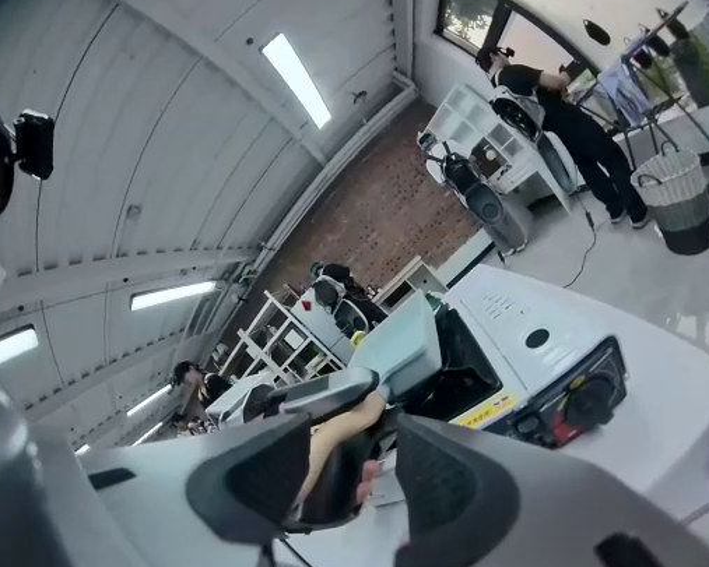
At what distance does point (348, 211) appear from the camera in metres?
3.54

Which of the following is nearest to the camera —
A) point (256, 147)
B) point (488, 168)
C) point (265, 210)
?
point (256, 147)

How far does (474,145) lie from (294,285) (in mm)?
3636

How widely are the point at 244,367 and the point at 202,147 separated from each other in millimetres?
3552

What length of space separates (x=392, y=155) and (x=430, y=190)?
852mm

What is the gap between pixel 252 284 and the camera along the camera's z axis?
3984 mm

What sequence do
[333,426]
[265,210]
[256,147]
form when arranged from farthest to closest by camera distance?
[265,210]
[256,147]
[333,426]

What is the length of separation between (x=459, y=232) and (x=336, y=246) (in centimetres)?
203.8

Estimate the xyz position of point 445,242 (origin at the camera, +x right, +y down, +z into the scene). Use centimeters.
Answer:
(145.2, -68.7, 327.5)

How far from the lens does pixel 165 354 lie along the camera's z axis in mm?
2950

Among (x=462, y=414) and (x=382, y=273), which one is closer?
(x=462, y=414)

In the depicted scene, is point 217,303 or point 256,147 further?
point 217,303

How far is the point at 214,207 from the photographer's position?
234.5cm

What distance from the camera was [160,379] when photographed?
306.3 centimetres

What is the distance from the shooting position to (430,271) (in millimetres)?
2850

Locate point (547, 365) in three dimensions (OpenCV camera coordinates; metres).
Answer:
(0.148, 0.057, 0.120)

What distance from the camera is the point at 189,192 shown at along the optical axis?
1871 millimetres

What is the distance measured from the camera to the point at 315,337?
3090 mm

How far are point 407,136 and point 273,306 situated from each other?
11.816 ft

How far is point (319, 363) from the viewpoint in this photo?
3.19 metres

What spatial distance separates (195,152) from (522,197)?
4.17m

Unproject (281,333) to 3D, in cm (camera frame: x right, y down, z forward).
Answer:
(-116.0, 77.2, 318.7)

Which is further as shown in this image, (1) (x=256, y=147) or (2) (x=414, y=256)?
(2) (x=414, y=256)
